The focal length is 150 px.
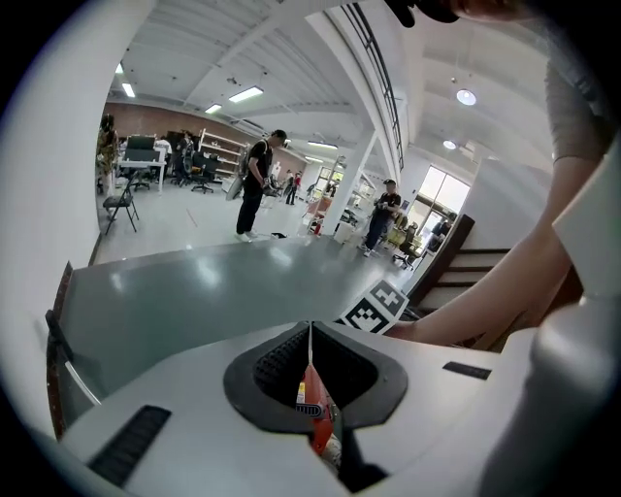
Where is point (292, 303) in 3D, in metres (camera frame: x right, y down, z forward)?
(-0.144, 0.412, 1.115)

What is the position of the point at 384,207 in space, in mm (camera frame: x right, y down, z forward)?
(1436, -857, 2618)

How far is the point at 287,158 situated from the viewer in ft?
17.787

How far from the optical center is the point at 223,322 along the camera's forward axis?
2.440 feet

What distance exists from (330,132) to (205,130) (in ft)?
14.664

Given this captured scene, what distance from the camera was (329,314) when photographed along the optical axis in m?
1.151

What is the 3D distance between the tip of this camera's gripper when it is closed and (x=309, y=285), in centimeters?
131.5

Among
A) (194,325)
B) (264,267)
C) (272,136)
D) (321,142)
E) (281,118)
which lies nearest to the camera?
(194,325)

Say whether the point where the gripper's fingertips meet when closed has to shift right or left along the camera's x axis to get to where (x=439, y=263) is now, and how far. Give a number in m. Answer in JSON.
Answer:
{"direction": "right", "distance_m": 1.429}

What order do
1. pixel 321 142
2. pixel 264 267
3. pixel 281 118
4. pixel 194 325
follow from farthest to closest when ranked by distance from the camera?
pixel 321 142 > pixel 281 118 > pixel 264 267 > pixel 194 325

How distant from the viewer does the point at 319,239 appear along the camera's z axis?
280.0 centimetres

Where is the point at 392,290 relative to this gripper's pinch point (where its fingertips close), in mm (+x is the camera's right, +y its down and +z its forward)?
(128, 13, 113)

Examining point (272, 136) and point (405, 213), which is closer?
point (272, 136)

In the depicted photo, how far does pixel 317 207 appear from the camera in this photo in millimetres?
3572

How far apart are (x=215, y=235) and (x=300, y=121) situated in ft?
13.341

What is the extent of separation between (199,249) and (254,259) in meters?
0.545

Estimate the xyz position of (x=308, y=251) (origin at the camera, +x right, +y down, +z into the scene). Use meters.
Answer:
(-0.040, 0.010, 2.066)

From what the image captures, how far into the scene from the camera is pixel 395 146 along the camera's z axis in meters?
3.266

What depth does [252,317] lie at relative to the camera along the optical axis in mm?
859

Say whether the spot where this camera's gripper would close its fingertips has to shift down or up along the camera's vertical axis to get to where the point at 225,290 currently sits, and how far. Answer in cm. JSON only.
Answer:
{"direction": "down", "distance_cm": 23.0}

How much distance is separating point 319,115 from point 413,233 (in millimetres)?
3944

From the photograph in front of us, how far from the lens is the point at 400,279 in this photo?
260.7 centimetres

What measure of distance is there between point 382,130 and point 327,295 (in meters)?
3.456

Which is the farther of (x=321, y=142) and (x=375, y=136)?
(x=321, y=142)

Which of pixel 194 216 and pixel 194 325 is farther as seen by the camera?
pixel 194 216

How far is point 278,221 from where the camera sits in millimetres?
3750

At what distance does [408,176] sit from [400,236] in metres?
3.619
